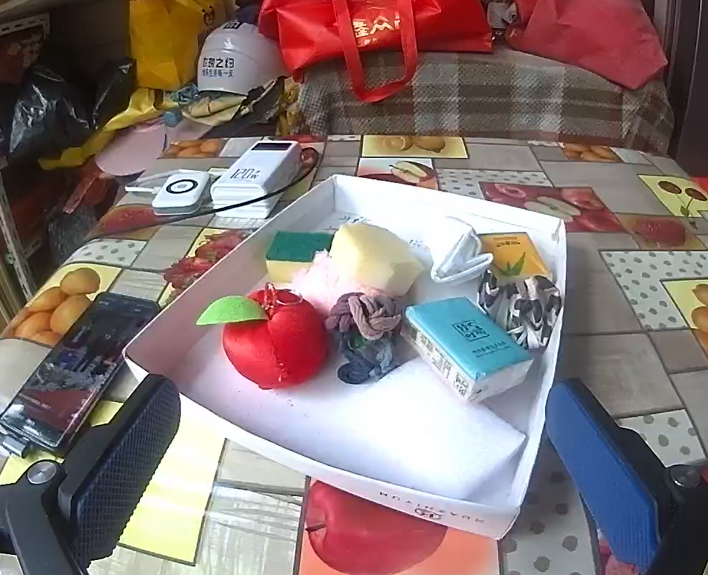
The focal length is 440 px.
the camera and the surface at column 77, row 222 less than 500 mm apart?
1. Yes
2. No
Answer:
2.
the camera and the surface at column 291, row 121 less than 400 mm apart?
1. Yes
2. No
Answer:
2.
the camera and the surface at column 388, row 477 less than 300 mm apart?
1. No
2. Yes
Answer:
2.
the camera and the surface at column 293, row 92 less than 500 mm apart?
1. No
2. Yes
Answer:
1.
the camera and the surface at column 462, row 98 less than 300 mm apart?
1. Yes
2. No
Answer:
2.
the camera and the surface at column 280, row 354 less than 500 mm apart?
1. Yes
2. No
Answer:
1.
